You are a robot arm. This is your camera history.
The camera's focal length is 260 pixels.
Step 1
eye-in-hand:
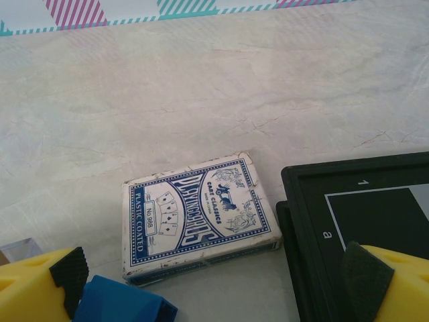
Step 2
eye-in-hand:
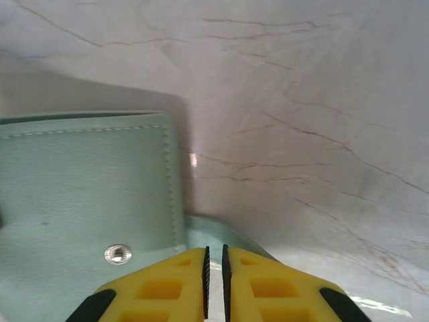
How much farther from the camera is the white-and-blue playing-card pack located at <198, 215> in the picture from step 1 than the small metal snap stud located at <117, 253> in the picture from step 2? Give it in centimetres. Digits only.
5.8
